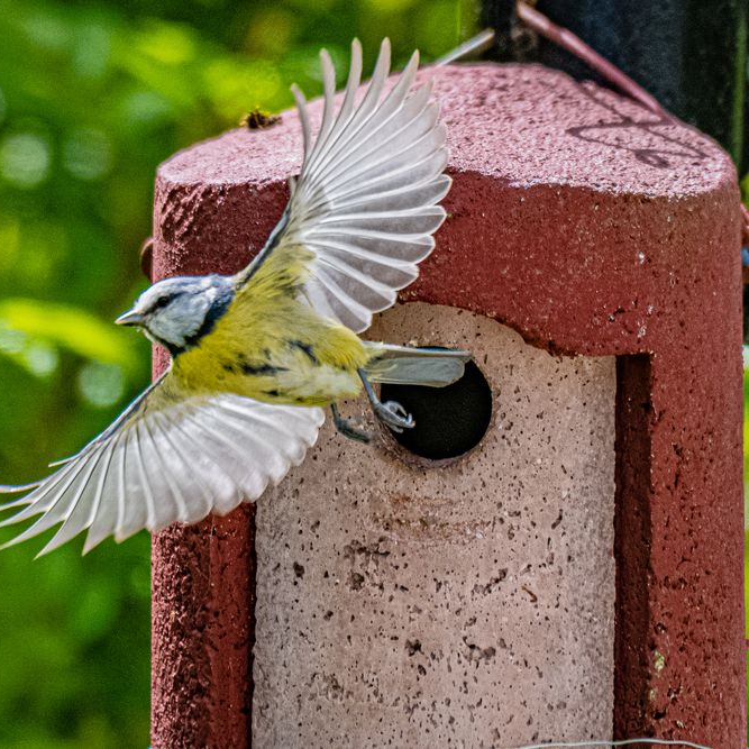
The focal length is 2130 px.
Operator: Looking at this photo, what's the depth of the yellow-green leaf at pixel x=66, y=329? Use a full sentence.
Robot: In this image, the depth of the yellow-green leaf at pixel x=66, y=329 is roughly 91.7 centimeters.
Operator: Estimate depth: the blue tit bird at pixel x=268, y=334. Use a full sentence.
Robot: The depth at the blue tit bird at pixel x=268, y=334 is 62.2 centimeters.
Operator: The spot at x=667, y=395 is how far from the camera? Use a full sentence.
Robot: Along the camera's viewing axis, the spot at x=667, y=395 is 66.9 centimeters out.
